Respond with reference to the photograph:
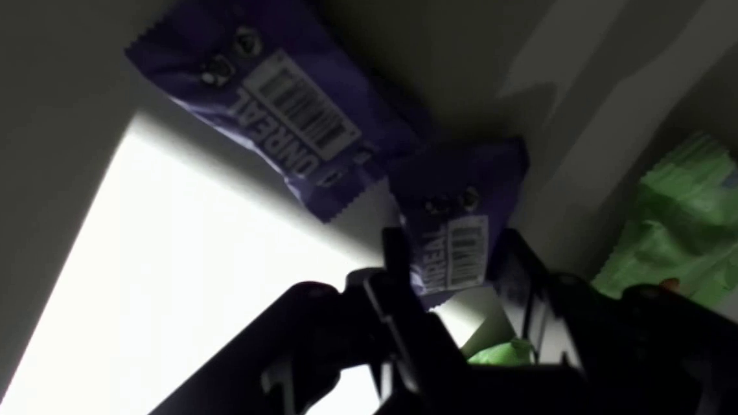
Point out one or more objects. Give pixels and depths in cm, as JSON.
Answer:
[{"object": "green sachet", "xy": [689, 226], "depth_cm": 17.0}]

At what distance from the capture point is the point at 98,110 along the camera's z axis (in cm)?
12.7

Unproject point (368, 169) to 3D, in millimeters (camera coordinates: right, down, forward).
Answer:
(0, -11, 140)

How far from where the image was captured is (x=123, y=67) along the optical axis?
0.12 metres

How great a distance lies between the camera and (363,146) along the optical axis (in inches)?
5.32

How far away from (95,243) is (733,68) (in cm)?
21.9

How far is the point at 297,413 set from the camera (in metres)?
0.11

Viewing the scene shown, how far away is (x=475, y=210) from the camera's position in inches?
5.45

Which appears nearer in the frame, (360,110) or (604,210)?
(360,110)

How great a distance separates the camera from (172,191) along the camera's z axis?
0.14 m

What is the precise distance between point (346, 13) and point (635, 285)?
0.10 m

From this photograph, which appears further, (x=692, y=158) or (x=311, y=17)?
(x=692, y=158)

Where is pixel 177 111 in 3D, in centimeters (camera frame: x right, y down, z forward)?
(-5.3, -2.7, 13.1)

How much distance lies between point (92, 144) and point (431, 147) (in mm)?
97

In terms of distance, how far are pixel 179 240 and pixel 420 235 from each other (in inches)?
3.11

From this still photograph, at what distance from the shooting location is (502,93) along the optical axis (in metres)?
0.15

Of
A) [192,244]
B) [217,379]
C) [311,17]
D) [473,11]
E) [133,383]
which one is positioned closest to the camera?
[217,379]

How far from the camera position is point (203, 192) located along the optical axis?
0.15 m
